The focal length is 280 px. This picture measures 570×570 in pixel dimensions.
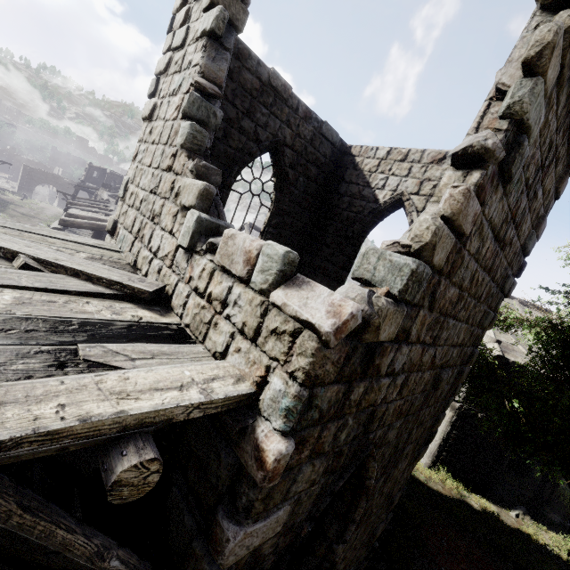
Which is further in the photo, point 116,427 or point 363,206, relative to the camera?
point 363,206

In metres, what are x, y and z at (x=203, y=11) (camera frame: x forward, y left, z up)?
(4.44, 1.27, 4.26)

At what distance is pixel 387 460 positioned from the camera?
469cm

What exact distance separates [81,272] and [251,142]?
528cm

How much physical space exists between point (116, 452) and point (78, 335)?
1248 millimetres

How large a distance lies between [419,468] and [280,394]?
15.4 meters

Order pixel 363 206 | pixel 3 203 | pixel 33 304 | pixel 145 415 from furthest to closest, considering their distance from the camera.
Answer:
pixel 3 203 > pixel 363 206 > pixel 33 304 > pixel 145 415

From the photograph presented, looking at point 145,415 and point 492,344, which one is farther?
point 492,344

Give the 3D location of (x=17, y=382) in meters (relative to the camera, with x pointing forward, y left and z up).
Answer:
(1.65, 1.55, -0.57)

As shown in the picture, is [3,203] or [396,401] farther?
[3,203]

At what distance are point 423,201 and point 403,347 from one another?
5.46 m

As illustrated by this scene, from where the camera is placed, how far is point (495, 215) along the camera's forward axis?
3564 millimetres

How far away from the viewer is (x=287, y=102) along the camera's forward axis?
24.0 feet

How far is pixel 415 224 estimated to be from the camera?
8.53 feet

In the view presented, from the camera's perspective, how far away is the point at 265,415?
227cm

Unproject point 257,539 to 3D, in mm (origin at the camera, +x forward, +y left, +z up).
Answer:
(2469, 235, -2203)

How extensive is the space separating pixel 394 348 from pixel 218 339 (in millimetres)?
1833

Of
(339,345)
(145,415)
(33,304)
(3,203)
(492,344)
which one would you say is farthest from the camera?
(3,203)

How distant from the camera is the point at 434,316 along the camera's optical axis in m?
3.46

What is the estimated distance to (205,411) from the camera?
6.84ft

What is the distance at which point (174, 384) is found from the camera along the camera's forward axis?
2.11 meters

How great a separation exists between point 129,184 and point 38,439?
5506 mm

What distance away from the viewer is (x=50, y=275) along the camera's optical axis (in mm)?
3145
